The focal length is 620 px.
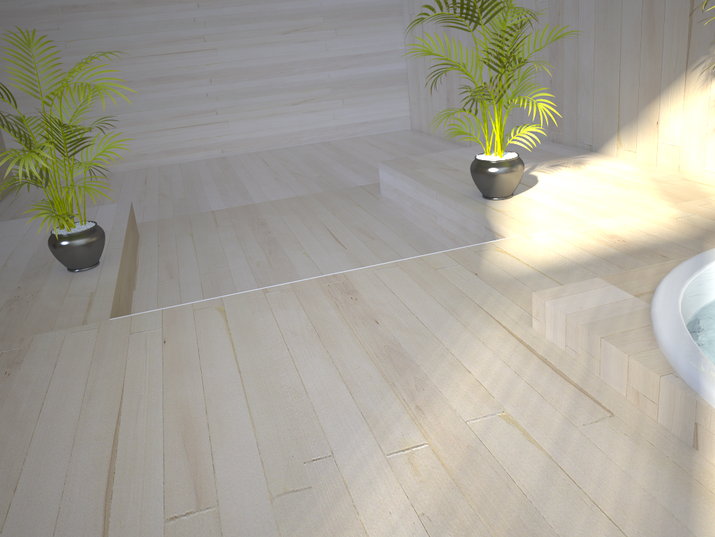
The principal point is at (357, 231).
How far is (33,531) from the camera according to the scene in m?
1.37

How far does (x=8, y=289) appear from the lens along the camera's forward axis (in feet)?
9.43

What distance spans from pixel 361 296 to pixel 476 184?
1.38 metres

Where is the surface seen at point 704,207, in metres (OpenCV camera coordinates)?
(1.70, -0.12, 3.02)

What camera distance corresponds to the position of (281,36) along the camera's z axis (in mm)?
7025

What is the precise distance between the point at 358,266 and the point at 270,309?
3.71 ft

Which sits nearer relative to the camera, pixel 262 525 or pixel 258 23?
pixel 262 525

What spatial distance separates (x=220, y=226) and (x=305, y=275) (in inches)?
51.6

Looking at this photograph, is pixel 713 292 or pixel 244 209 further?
pixel 244 209

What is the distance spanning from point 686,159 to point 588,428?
267 centimetres

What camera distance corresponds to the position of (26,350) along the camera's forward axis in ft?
7.35

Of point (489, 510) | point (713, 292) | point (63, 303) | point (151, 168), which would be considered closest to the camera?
point (489, 510)

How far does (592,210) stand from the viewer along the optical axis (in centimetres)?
315

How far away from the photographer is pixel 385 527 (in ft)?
4.23

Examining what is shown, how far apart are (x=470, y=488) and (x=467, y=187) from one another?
2604 mm

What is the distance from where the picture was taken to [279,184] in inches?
219

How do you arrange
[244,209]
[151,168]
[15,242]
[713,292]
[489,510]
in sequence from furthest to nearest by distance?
[151,168]
[244,209]
[15,242]
[713,292]
[489,510]

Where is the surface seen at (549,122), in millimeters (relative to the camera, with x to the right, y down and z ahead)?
(1519, -862, 4881)

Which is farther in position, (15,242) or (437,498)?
(15,242)

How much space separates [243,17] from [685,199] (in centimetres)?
521

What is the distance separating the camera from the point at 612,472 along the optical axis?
1376 mm

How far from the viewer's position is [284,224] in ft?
14.3

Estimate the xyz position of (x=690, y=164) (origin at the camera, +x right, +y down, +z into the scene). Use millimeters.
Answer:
(1945, -389, 3612)
